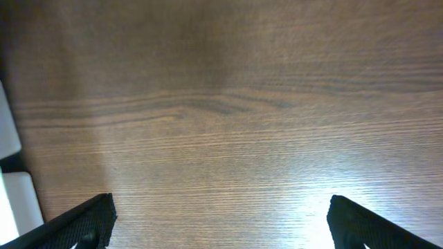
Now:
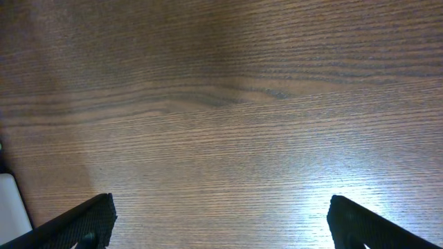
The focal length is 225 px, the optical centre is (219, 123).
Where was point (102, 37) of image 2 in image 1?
[123, 50]
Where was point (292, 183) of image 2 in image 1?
[291, 184]
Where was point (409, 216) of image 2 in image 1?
[393, 214]
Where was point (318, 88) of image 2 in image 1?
[314, 100]
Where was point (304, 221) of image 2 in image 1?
[301, 219]
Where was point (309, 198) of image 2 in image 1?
[305, 198]
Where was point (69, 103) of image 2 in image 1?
[89, 107]
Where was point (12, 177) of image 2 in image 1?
[29, 175]
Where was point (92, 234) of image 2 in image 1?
on the gripper
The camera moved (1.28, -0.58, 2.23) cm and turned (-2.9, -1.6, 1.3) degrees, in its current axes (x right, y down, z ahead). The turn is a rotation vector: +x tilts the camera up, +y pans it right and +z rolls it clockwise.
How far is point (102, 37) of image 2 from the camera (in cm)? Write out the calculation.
Match in image 1: (123, 50)
Lens distortion: small
With the camera's turn undone = (123, 50) rotated by (2.9, 1.6, -1.3) degrees = (127, 40)
Parallax in x = 127 - 102 = 25 px
Pixels from centre = 127 - 219 = -92 px
Depth = (focal length · move right - pixels from centre · move ahead) / parallax = (225 · 1.28 - (-92) · 2.23) / 25 = (288 - (-205.16)) / 25 = 493.16 / 25 = 19.7 cm
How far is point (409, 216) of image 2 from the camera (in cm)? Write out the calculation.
Match in image 1: (393, 214)
Lens distortion: small
With the camera's turn undone = (393, 214) rotated by (2.9, 1.6, -1.3) degrees = (402, 199)
Parallax in y = 199 - 216 = -17 px
Pixels from centre = 199 - 123 = 76 px
Depth = (focal length · move down - pixels from centre · move ahead) / parallax = (225 · (-0.58) - 76 · 2.23) / (-17) = (-130.5 - 169.48) / (-17) = -299.98 / (-17) = 17.6 cm
